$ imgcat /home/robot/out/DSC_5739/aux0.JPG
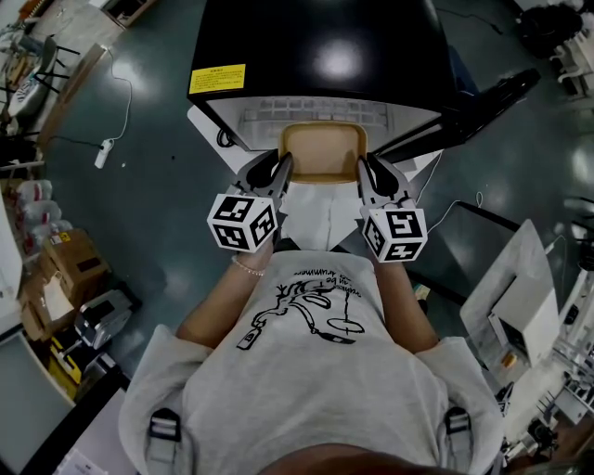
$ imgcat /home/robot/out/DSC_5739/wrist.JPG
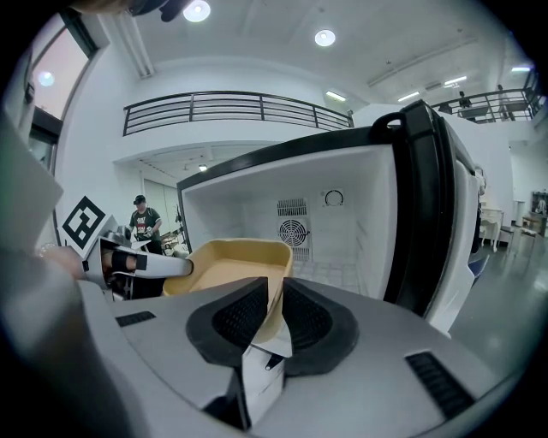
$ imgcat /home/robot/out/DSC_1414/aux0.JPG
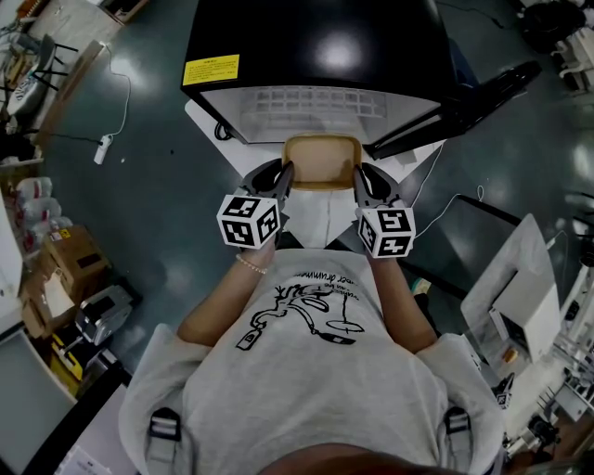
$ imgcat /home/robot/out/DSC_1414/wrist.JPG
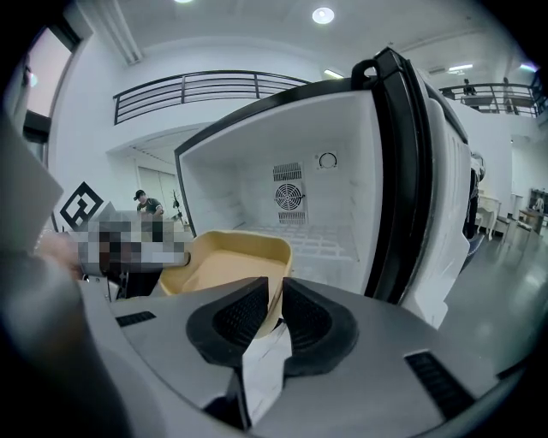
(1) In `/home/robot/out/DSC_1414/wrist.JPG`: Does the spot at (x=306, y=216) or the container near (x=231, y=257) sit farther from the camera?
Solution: The spot at (x=306, y=216)
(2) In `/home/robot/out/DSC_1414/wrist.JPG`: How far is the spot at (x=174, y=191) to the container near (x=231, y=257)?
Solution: 5.42 meters
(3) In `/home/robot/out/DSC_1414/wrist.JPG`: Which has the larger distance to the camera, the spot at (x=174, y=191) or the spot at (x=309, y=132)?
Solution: The spot at (x=174, y=191)
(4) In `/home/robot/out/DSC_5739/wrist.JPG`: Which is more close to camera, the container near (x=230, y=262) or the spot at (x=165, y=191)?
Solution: The container near (x=230, y=262)
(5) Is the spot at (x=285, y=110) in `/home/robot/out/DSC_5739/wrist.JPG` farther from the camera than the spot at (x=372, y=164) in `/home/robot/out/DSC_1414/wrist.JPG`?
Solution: Yes
